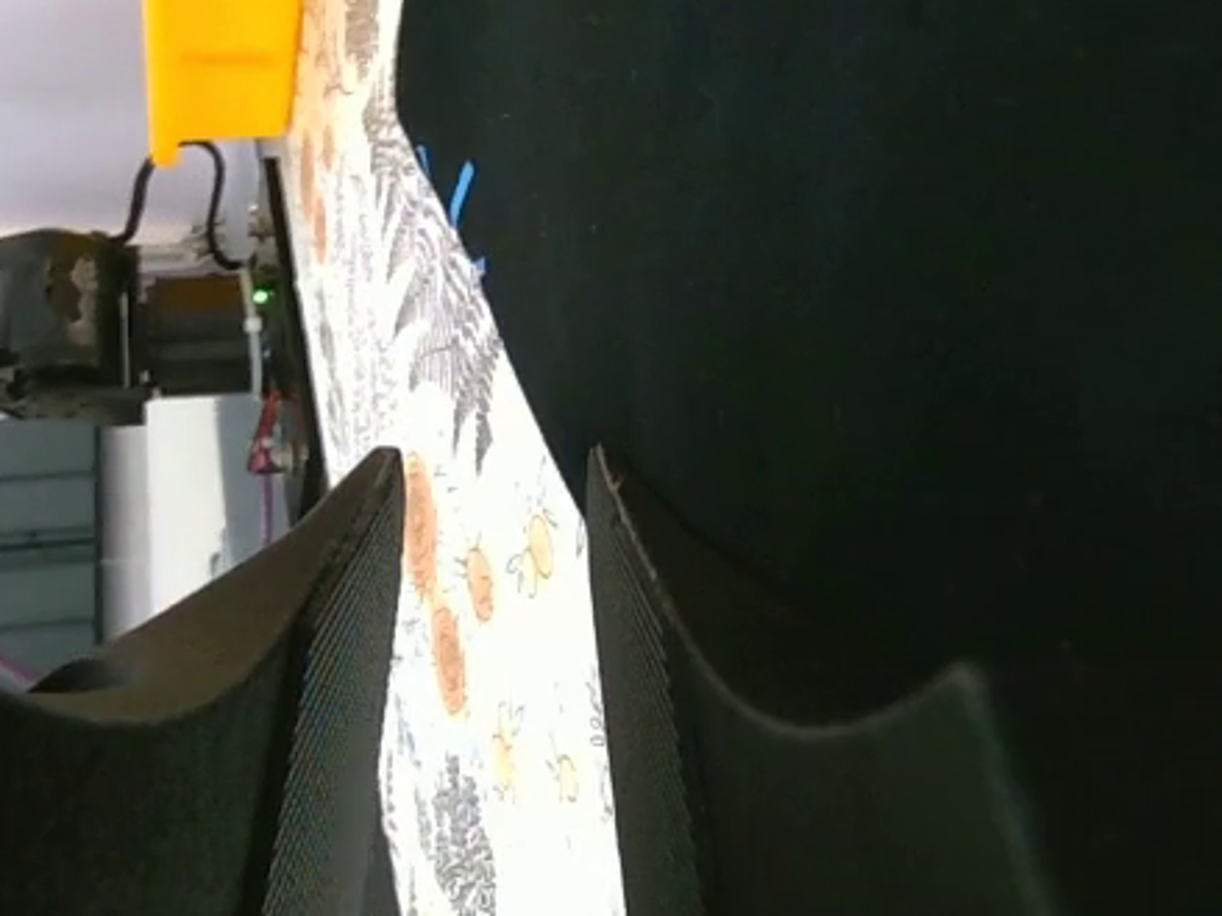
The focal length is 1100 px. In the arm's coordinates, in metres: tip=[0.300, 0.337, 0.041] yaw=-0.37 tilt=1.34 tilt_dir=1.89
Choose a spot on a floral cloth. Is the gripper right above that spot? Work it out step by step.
Floral cloth: at (494, 761)
Going straight down, the gripper lands at: (630, 460)
Offset right in the image ≈ -0.094 m
Offset up in the image ≈ -0.082 m
Image right, in the arm's axes = (cos(yaw), sin(yaw)) = (cos(-0.37), sin(-0.37)) = (0.932, -0.362)
Image up, in the arm's axes = (-sin(yaw), cos(yaw)) = (0.362, 0.932)
Move = offset right × image right + offset up × image up = -0.094 × (0.932, -0.362) + (-0.082) × (0.362, 0.932) = (-0.117, -0.042) m
Goal = tip + move = (0.300, 0.337) + (-0.117, -0.042) = (0.183, 0.295) m
Length of the move = √((-0.117)² + (-0.042)²) = 0.124 m
Lined up (within 0.02 m)? 0.124 ≥ 0.02, so no
